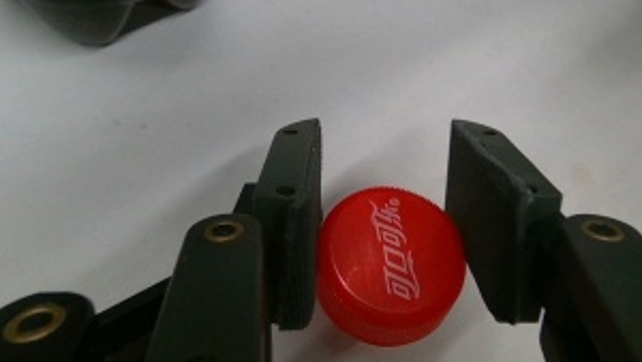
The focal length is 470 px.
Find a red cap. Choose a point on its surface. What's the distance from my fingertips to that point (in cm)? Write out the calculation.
Where the fingertips would meet: at (392, 187), depth ≈ 11.4 cm
Red cap: at (392, 268), depth ≈ 8.5 cm
Ahead = object depth - fingertip depth = 8.5 - 11.4 = -2.9 cm
Right of the fingertips ≈ -0.2 cm
Down from the fingertips ≈ 1.3 cm
Distance = √(ahead² + right² + down²) = √((-2.9)² + (-0.2)² + 1.3²) = 3.2 cm
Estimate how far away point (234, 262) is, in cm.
6.7
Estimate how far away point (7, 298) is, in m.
0.09
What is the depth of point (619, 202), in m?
0.14
